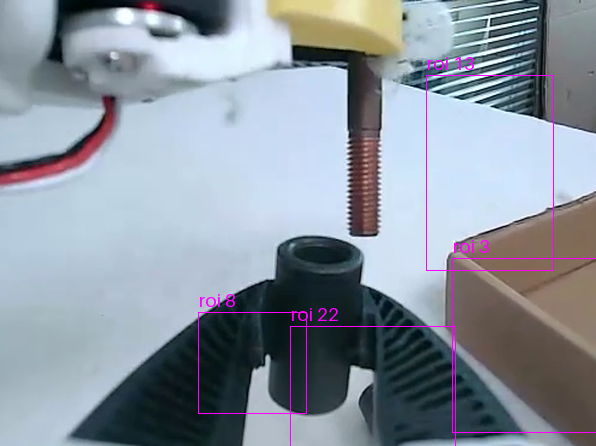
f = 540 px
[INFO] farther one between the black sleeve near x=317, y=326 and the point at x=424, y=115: the point at x=424, y=115
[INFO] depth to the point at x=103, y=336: 235 mm
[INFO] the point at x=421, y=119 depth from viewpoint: 438 mm
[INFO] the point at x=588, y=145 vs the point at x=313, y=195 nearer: the point at x=313, y=195
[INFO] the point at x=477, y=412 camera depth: 87 mm
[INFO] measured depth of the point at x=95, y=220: 317 mm
